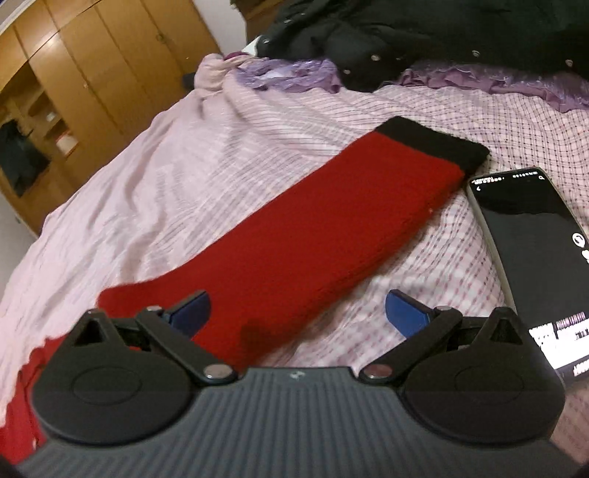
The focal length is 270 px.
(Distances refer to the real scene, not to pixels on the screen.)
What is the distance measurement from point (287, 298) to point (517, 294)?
0.129m

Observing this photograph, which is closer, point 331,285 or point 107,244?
point 331,285

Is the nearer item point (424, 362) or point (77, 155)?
point (424, 362)

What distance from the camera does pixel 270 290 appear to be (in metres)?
0.170

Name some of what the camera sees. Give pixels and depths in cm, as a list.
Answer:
- phone (534, 250): 10.7 cm

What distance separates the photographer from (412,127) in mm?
221

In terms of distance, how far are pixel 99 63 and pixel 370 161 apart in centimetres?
267.9

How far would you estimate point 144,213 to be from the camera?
0.359m

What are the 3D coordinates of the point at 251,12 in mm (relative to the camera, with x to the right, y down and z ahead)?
(-273, -1251, 1230)

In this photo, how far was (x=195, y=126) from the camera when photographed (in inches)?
19.13

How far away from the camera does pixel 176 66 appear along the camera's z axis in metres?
2.017

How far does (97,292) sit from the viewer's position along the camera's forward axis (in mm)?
260

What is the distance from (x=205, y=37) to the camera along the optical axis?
201.5 cm

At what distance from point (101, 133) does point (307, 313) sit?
267.1 centimetres

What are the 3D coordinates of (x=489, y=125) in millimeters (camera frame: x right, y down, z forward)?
(171, -91, 191)

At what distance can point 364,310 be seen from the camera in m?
0.137

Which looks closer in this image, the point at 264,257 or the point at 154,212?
the point at 264,257

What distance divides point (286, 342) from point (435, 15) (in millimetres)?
339
